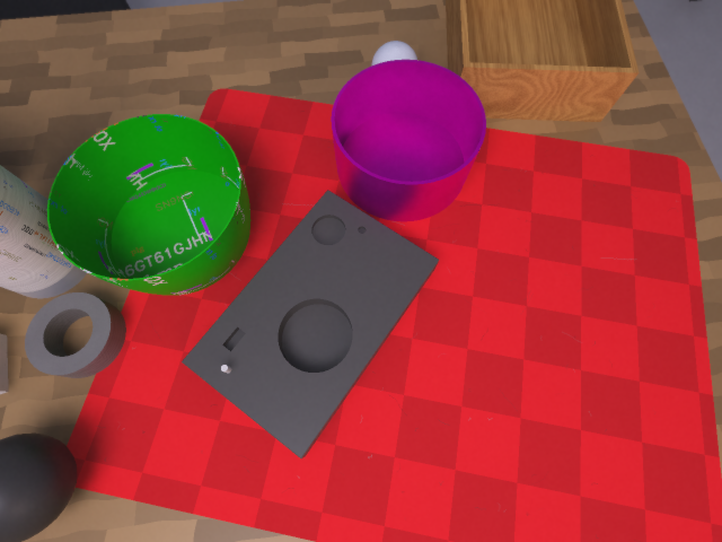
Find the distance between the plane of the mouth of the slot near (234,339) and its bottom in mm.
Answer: 5
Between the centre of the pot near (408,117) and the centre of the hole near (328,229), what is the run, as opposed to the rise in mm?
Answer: 90
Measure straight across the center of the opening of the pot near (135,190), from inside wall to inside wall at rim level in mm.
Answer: 120
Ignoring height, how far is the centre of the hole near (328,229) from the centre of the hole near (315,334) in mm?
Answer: 76
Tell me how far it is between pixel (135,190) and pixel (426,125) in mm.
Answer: 243
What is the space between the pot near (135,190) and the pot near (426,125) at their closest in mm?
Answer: 67
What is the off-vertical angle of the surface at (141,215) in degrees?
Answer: 90
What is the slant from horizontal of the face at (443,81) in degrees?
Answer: 89
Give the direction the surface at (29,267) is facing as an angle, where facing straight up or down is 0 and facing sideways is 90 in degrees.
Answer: 90
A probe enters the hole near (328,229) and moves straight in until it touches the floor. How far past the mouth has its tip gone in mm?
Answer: 4
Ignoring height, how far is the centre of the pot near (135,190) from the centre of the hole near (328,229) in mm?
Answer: 115
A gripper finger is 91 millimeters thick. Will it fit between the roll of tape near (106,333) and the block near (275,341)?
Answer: no
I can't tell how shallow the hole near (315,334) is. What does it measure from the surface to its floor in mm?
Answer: 13
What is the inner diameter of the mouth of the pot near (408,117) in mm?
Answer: 104
